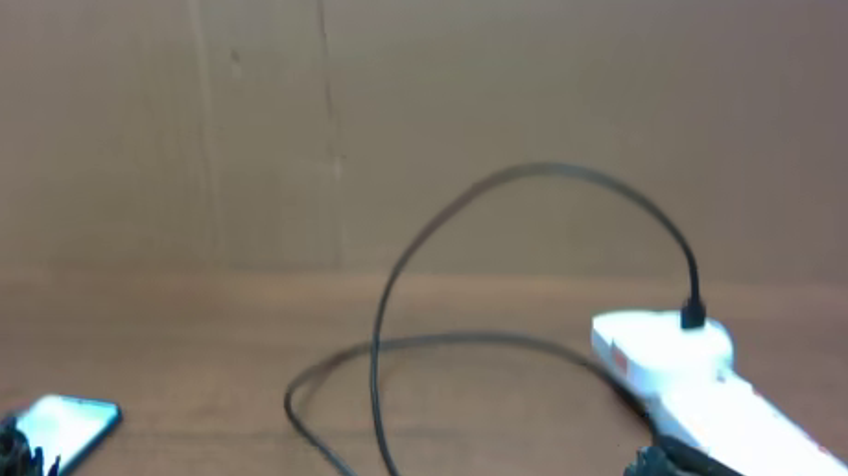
the phone seen at x=67, y=427 separation from fingertips: 40.2 centimeters
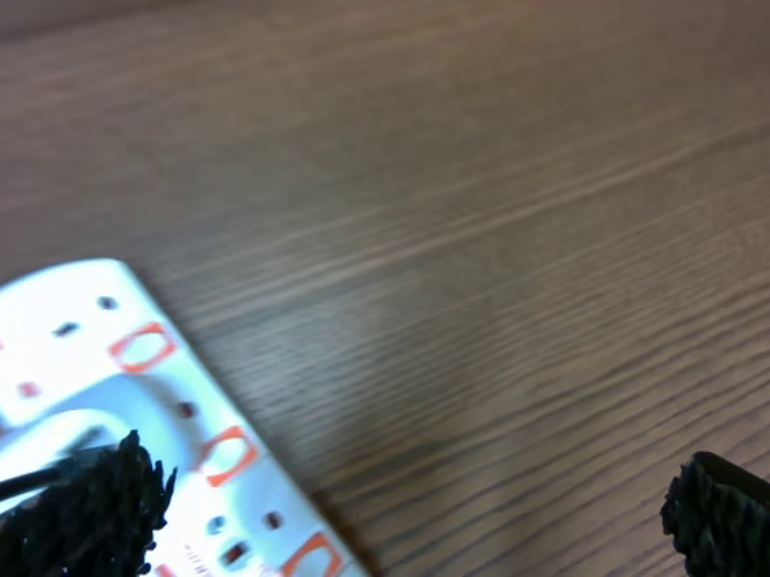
the socket seen at x=98, y=361 separation from fingertips: 16.5 centimeters
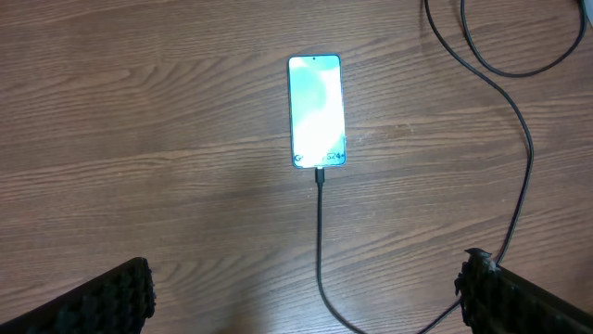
the phone seen at x=316, y=110 separation from fingertips: 35.1 centimeters
